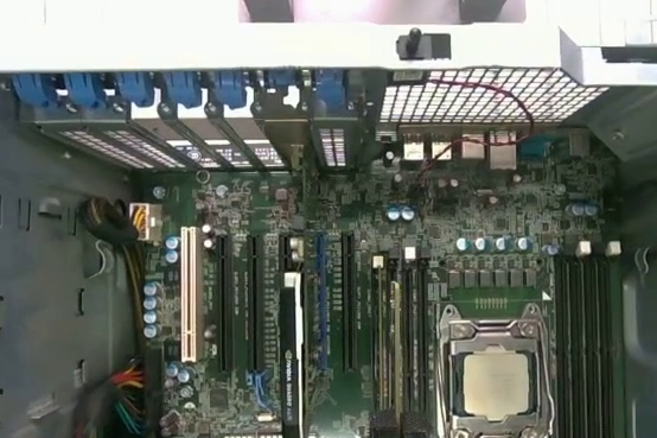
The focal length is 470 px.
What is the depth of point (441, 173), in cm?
31.7
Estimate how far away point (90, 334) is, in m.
0.259
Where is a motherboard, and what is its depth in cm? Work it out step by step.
Location: (439, 285)
Opposite edges: (146, 328), (619, 312)
Span in the image = sqrt((619 - 146)**2 + (328 - 312)**2) = 473 px
True span ~ 31.5 cm
Depth = focal length * true span / span in the image = 470 * 31.5 / 473 = 31.3 cm
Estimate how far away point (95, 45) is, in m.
0.163
